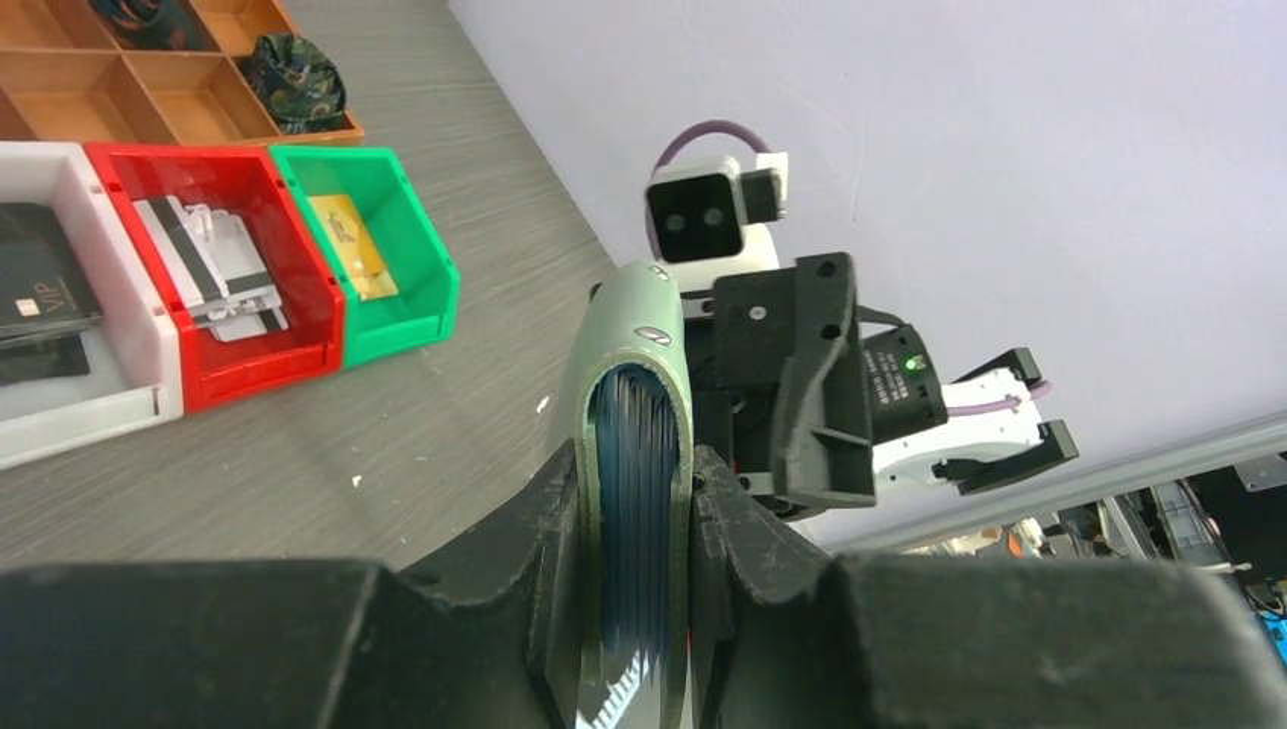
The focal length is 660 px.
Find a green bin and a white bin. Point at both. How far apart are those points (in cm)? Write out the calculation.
Green bin: at (399, 322), depth ≈ 57.8 cm
White bin: at (64, 413), depth ≈ 38.1 cm
Offset in the image plane ≈ 14.2 cm
Depth offset = 57.8 − 38.1 = 19.7 cm
Distance = √(offset in the image plane² + depth offset²) = √(14.2² + 19.7²) = 24.3 cm
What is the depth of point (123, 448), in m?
0.43
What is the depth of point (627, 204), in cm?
93.1
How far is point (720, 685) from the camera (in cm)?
7.6
